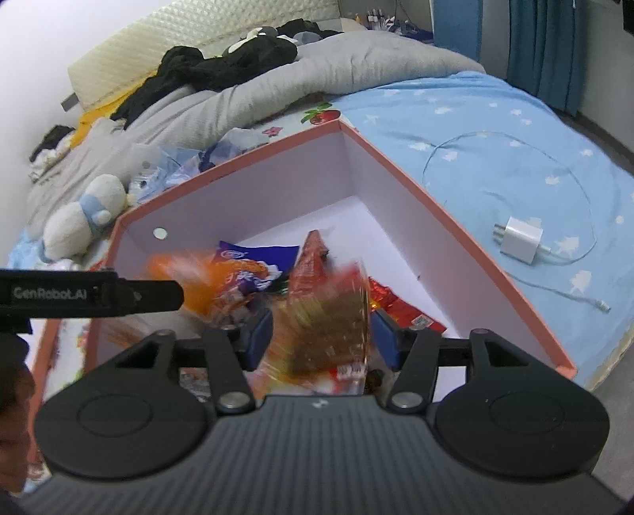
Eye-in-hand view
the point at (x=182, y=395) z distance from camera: 5.4 centimetres
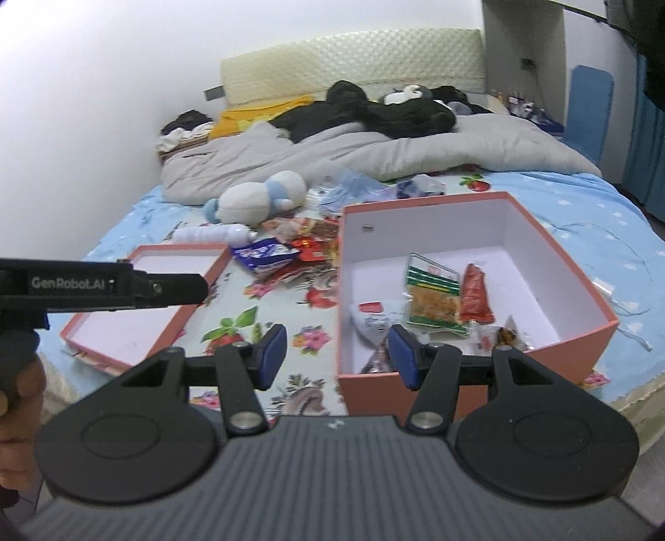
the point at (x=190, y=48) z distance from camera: 173.3 centimetres
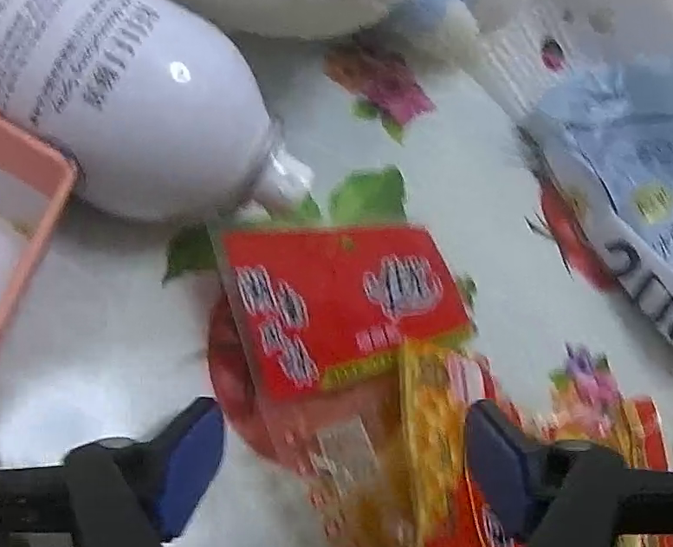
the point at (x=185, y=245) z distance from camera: 19.3 centimetres
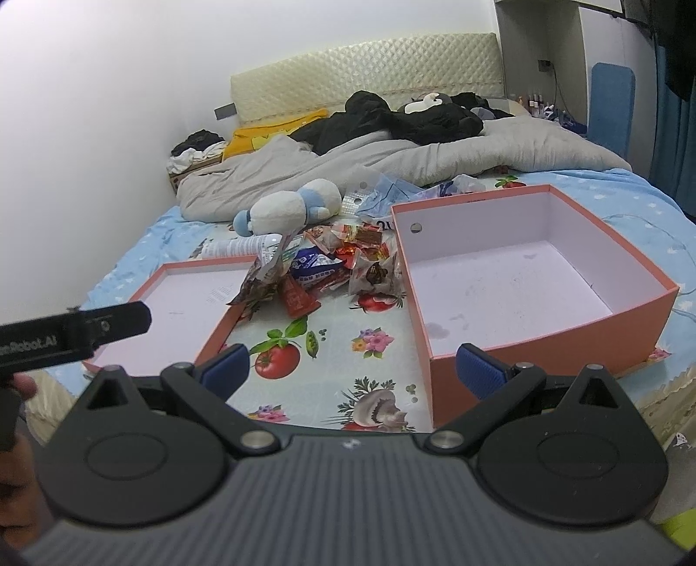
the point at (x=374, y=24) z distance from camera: 165.4 centimetres
